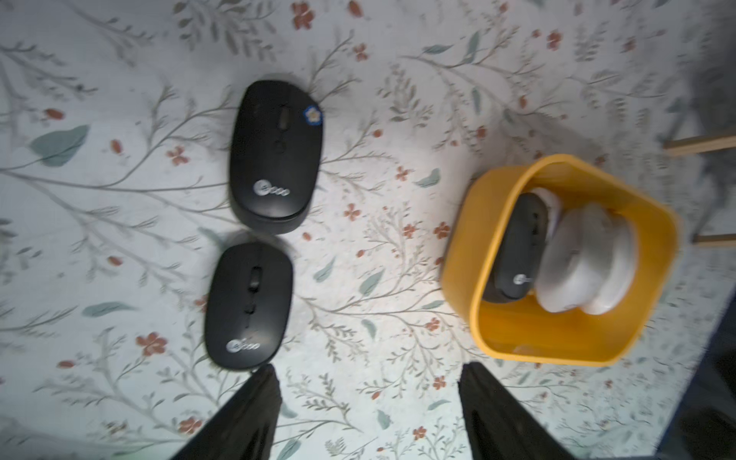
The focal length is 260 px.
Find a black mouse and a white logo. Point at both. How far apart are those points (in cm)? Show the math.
Black mouse: pixel (277, 135), depth: about 16.5 cm
White logo: pixel (262, 187), depth: about 16.5 cm
Offset across the image: about 3.3 cm
Depth offset = 16.5 - 16.5 = 0.0 cm
Straight-line distance = sqrt(offset across the image^2 + depth offset^2) = sqrt(3.3^2 + 0.0^2) = 3.3 cm
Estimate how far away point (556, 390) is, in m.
0.36
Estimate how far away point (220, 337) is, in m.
0.17
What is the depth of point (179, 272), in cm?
18.7
